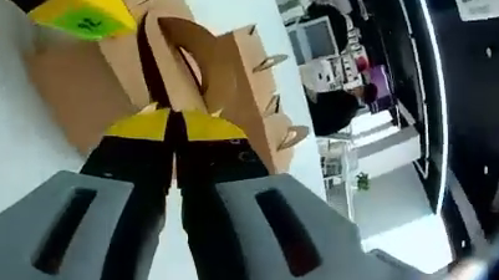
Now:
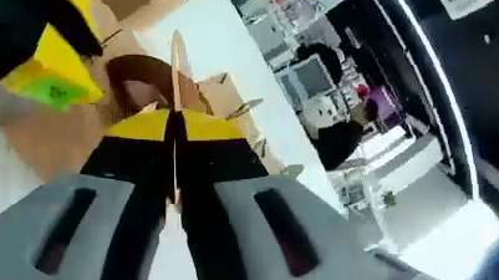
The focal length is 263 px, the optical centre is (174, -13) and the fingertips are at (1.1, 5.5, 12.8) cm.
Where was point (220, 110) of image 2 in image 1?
[248, 61]
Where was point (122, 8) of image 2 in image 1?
out of view
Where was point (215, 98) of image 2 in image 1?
[245, 49]
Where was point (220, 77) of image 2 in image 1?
[250, 29]
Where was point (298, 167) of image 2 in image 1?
[302, 128]
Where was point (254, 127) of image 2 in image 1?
[273, 81]
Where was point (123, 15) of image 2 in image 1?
out of view
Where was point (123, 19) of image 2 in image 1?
out of view
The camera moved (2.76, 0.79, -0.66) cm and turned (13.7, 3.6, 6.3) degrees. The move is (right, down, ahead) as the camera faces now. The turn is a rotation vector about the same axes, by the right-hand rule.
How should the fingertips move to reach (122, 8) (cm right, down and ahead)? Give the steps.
Match in image 1: out of view, so can't triangulate
Estimated depth ≈ 29.9 cm
Right of the camera = (x - centre x) · depth / focal length = (122 - 174) · 29.9 / 263 = -5.9 cm
Down from the camera = (y - centre y) · depth / focal length = (8 - (-13)) · 29.9 / 263 = 2.4 cm
Offset = (right, down, depth) - fingertips = (-5.9, 2.4, 29.9) - (1.1, 5.5, 12.8) = (-7.0, -3.1, 17.1) cm
Between the fingers? no
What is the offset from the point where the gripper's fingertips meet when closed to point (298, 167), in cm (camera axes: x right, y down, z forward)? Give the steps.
Match in image 1: (302, 128)
Lens distortion: too large to triangulate
Estimated depth ≈ 21.7 cm
Right of the camera ≈ 13.7 cm
Down from the camera ≈ 20.0 cm
Offset = (right, down, depth) - fingertips = (13.7, 20.0, 21.7) - (1.1, 5.5, 12.8) = (12.6, 14.5, 8.9) cm
Between the fingers? no
